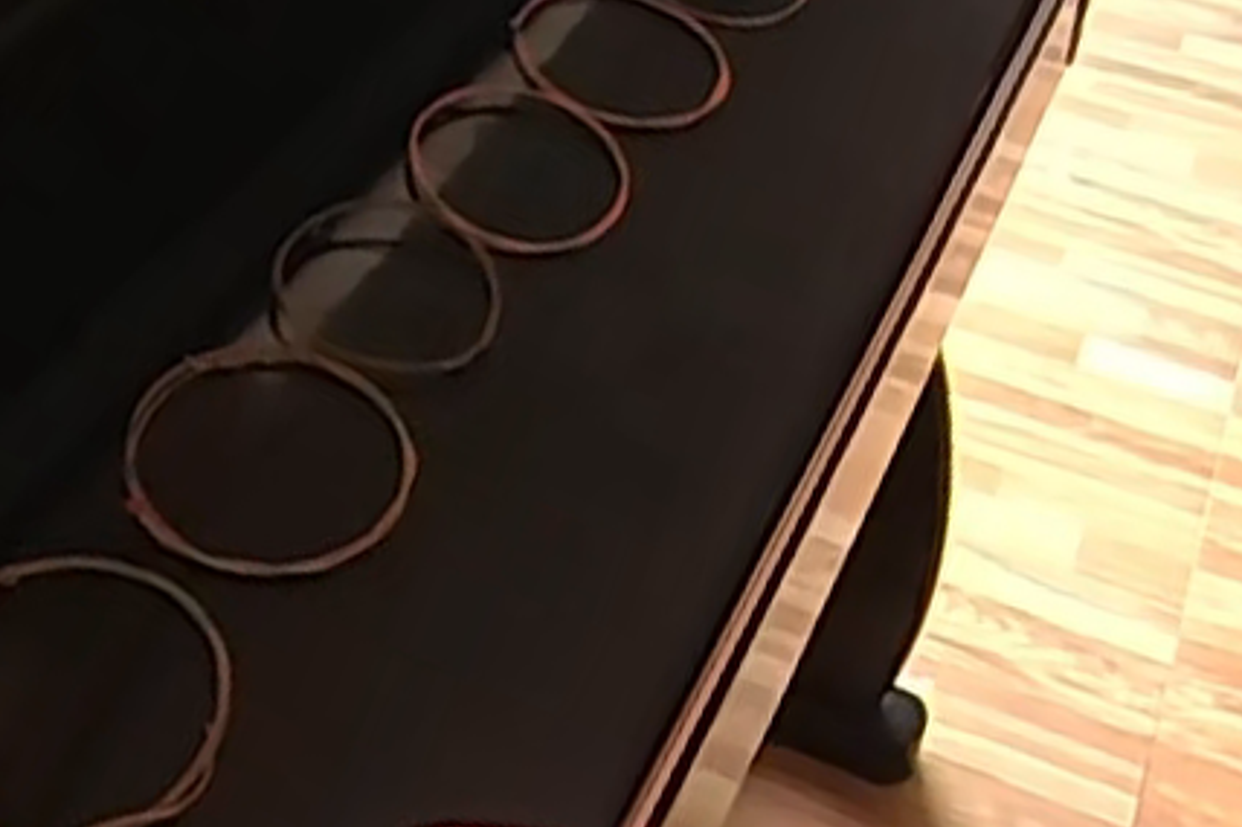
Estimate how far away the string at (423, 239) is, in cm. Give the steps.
Endpoints: (269, 289), (501, 289)
Physical span ≈ 6.5 cm
Span in the image = 501 - 269 = 232 px
Focal length ≈ 1690 px
Distance = focal length * physical span / span in the image = 1690 * 6.5 / 232 = 47.3 cm
